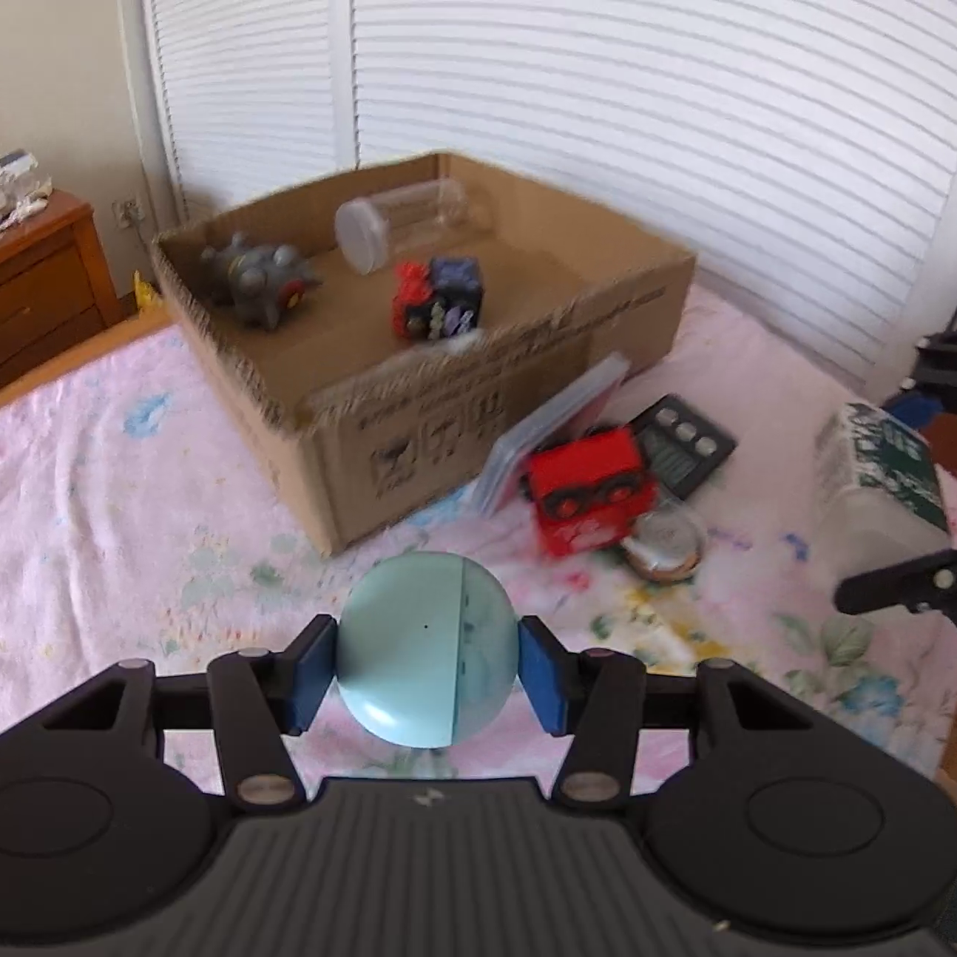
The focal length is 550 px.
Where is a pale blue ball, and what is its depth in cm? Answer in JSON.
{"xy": [428, 651], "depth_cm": 13.5}
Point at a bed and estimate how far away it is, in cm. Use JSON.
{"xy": [88, 489], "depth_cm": 26.1}
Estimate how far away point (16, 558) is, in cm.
23.1
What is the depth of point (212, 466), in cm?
27.1
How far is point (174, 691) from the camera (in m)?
0.092
